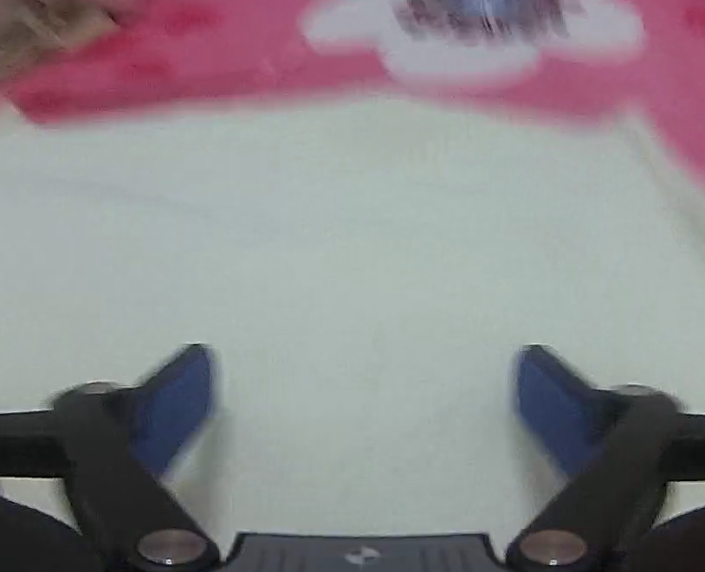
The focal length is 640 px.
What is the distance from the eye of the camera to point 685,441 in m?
0.083

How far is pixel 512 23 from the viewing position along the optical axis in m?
0.402

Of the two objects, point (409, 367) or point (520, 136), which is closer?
point (409, 367)

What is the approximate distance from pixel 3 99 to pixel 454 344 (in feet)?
1.295

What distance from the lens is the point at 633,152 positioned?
0.243 meters

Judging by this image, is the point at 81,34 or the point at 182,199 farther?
the point at 81,34

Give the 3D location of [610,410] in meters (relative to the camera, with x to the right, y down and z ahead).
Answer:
(0.041, 0.021, 0.098)

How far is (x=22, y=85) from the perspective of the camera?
42.4 cm

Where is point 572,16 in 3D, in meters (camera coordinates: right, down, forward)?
(0.153, -0.184, 0.403)

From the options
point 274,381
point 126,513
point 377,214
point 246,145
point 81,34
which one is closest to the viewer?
point 126,513

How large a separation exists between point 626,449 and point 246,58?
0.389 m

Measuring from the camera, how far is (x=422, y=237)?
0.713ft

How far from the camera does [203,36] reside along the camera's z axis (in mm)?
445

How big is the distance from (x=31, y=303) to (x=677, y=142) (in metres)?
0.305

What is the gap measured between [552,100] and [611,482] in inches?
11.88

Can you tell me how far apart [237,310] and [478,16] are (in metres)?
0.309

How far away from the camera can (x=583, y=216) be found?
0.218 meters

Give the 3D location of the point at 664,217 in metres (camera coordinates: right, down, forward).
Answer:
(0.112, -0.022, 0.212)

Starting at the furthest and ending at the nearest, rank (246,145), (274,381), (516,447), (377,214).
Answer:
(246,145), (377,214), (274,381), (516,447)

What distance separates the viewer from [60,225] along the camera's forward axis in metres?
0.241

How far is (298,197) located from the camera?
0.240 m

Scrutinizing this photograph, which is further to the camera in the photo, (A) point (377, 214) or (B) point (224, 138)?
(B) point (224, 138)

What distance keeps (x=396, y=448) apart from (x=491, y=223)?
9.1 centimetres
